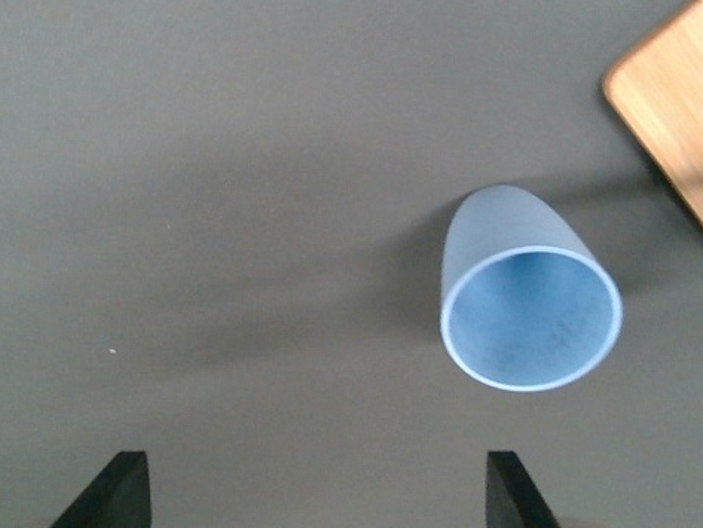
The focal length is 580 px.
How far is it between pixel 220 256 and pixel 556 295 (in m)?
0.201

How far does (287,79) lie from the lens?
1.023 ft

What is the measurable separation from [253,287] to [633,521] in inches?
13.97

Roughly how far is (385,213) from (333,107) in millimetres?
69

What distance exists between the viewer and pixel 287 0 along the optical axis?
29.4cm

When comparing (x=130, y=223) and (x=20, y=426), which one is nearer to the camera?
(x=130, y=223)

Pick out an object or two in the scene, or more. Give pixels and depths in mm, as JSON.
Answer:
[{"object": "cup", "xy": [526, 289], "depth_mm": 333}]

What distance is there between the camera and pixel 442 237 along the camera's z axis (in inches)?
13.81

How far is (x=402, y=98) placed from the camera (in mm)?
315

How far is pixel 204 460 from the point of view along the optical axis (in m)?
0.440

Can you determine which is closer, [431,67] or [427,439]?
[431,67]

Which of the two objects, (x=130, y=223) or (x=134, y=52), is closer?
(x=134, y=52)

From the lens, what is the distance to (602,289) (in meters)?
0.272

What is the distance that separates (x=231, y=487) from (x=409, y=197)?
0.904 feet

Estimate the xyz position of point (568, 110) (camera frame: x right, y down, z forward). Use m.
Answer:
(0.119, -0.084, 0.316)

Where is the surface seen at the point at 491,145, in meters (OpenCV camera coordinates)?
(0.079, -0.067, 0.325)

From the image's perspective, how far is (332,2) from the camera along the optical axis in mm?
294

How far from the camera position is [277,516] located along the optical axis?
46.6 centimetres
